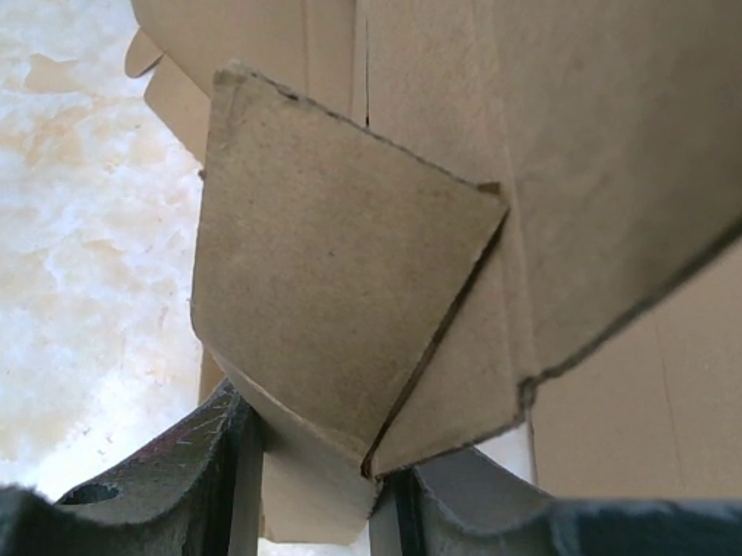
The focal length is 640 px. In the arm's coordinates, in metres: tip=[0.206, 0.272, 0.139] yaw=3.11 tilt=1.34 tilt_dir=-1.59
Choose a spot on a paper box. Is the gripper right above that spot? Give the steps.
Paper box: pixel (343, 278)
Where the gripper would land: (317, 369)
Error right in the picture ~ 0.010 m
Error up in the picture ~ -0.016 m, after correcting for the viewing angle (in raw pixels, the point is above the landing spot)
Picture right, in the arm's axes = (cos(yaw), sin(yaw)) = (cos(3.11), sin(3.11)) = (-1.000, 0.032)
Picture up, in the arm's axes = (-sin(yaw), cos(yaw)) = (-0.032, -1.000)
Move = error right * picture right + error up * picture up = 0.010 * (-1.000, 0.032) + (-0.016) * (-0.032, -1.000) = (-0.009, 0.016) m
New position = tip + move = (0.206, 0.272) + (-0.009, 0.016) = (0.197, 0.288) m
Length of the move = sqrt((-0.009)**2 + 0.016**2) = 0.018 m
Lined up (within 0.02 m)? 0.018 < 0.02, so yes
